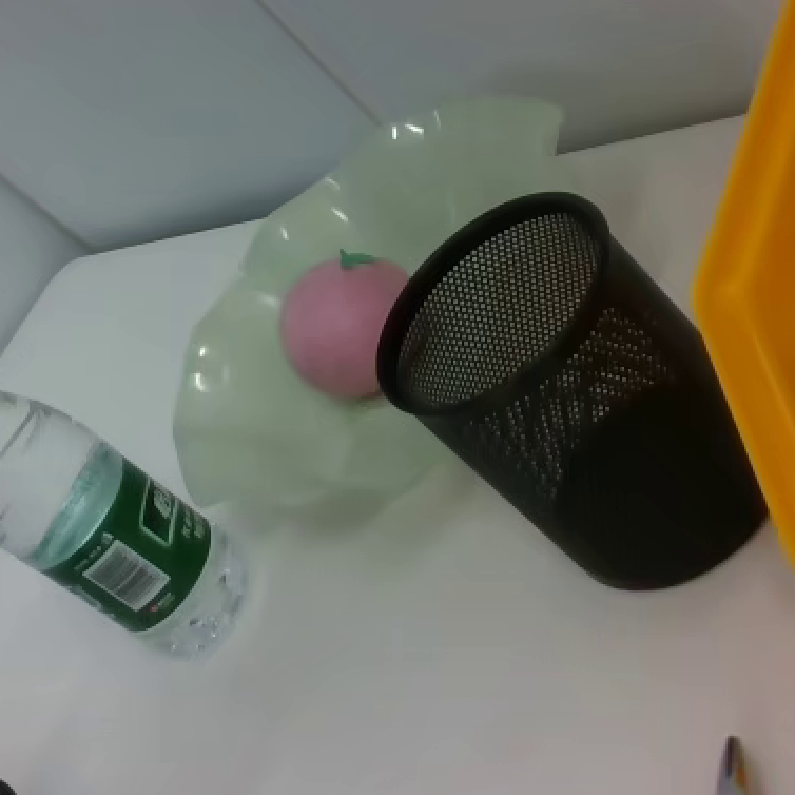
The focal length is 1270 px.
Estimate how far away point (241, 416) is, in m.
0.60
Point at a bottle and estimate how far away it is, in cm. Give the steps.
Location: (76, 517)
Endpoints: (18, 560), (99, 439)
Size in the image = √((99 - 18)² + (560 - 439)²) = 146 px
Real size ≈ 5.9 cm
Depth = focal length · real size / size in the image = 1270 · 5.9 / 146 = 51.3 cm
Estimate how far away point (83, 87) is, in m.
0.80
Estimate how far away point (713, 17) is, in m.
0.49
